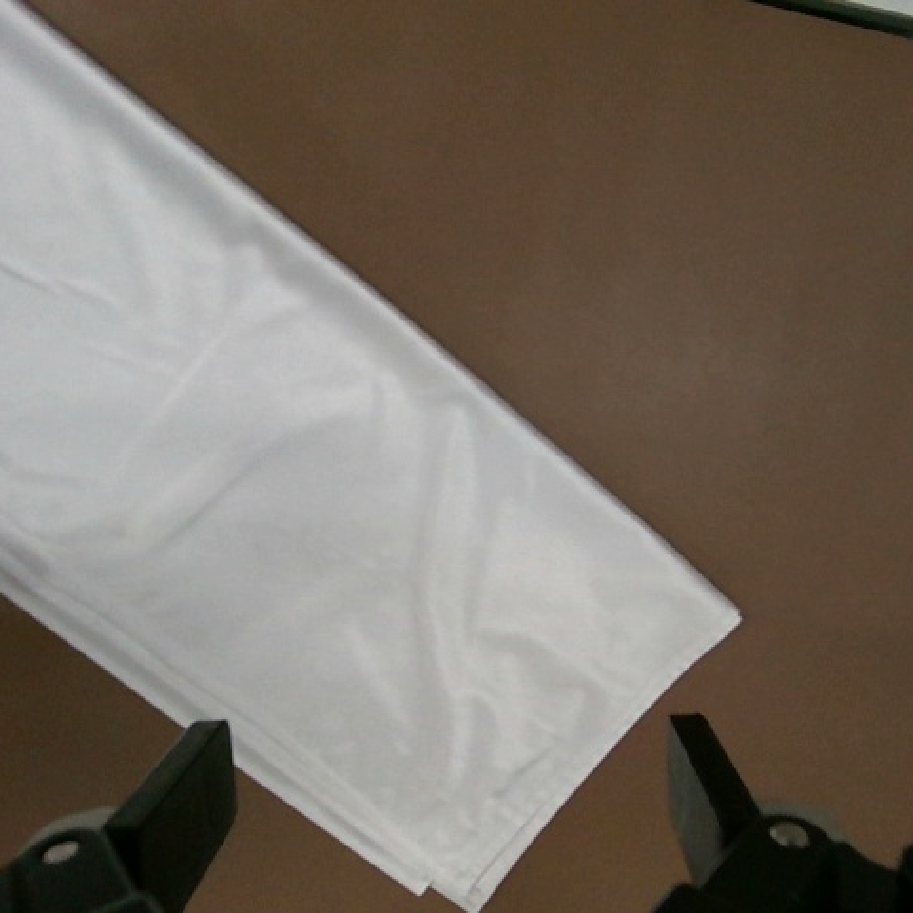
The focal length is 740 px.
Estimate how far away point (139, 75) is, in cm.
53.5
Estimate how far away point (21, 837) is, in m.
0.578
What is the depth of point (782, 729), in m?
0.614
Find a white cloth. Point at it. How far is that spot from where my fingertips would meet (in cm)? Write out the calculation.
Where the fingertips would meet: pixel (452, 727), depth: about 16.4 cm
White cloth: pixel (164, 423), depth: about 55.6 cm
Forward = object depth - fingertip depth = 55.6 - 16.4 = 39.2 cm
Right of the fingertips: about -24.4 cm
Down from the fingertips: about -8.7 cm
Distance = sqrt(forward^2 + right^2 + down^2) = sqrt(39.2^2 + (-24.4)^2 + (-8.7)^2) = 47.0 cm
